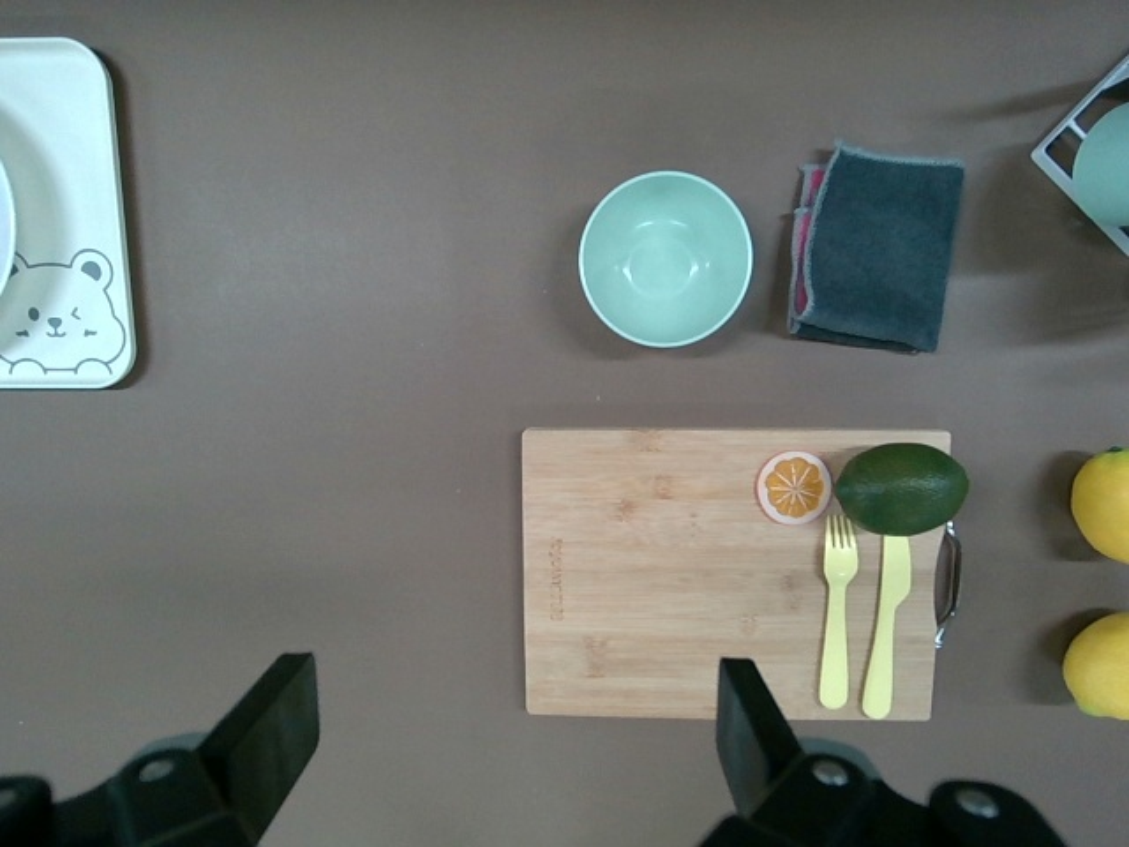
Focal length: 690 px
width across the blue bowl at 664,242 (centimetres): 12.1
